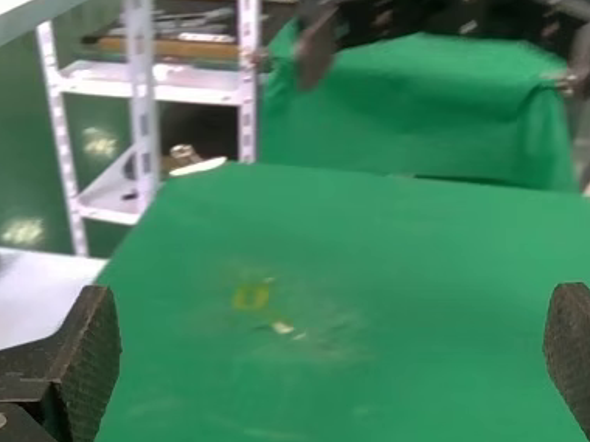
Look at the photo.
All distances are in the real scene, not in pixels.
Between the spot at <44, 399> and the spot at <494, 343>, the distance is 21.8 in.
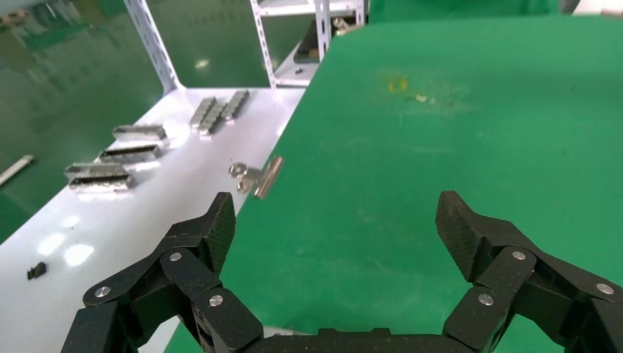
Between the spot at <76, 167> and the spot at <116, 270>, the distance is 12.4 in.
